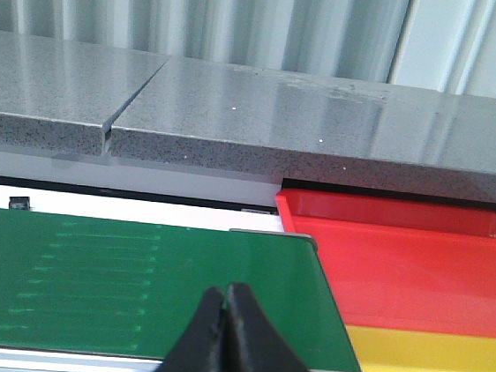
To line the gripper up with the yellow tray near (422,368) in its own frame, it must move 17.8 centimeters down.
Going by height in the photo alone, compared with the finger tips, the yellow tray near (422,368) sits lower.
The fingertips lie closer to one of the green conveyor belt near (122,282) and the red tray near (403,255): the green conveyor belt.
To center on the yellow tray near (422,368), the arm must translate right.
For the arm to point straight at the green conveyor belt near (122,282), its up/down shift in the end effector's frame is 8.7 centimeters down.
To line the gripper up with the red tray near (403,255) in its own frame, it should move 20.5 centimeters right and 16.9 centimeters down.
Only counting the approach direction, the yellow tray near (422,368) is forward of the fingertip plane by 18.4 centimeters.
